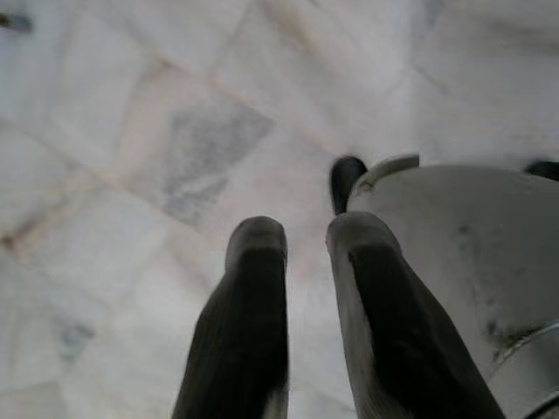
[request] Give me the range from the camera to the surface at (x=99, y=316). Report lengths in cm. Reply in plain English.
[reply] In camera coordinates, the surface at (x=99, y=316) has a depth of 73.3 centimetres.
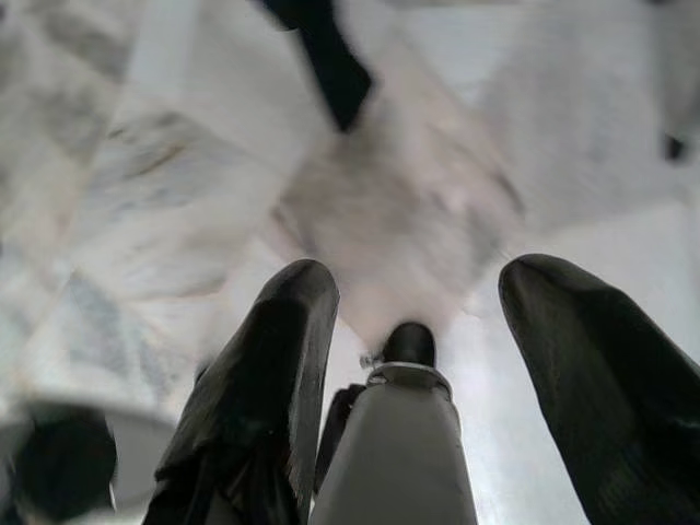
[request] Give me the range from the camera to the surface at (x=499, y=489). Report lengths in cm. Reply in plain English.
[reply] In camera coordinates, the surface at (x=499, y=489) has a depth of 58.2 centimetres.
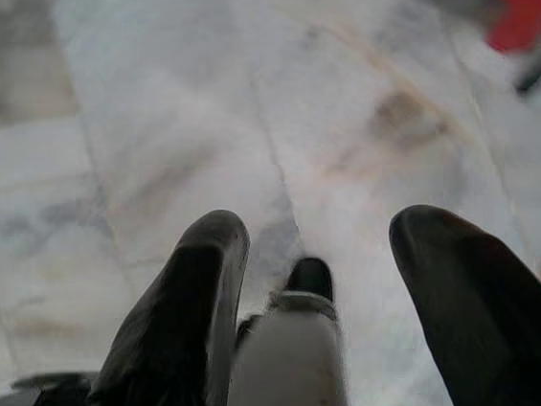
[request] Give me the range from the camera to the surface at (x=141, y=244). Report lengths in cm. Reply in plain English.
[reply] In camera coordinates, the surface at (x=141, y=244) has a depth of 67.2 centimetres.
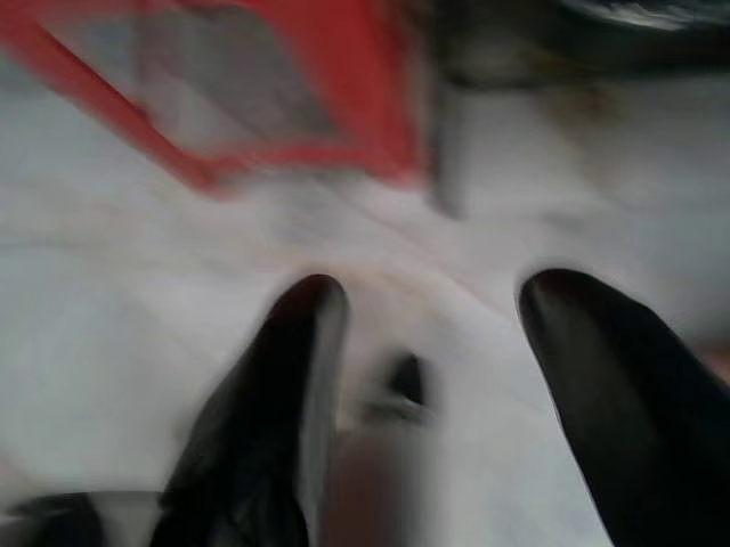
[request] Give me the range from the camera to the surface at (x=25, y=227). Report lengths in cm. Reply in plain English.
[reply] In camera coordinates, the surface at (x=25, y=227) has a depth of 76.5 centimetres.
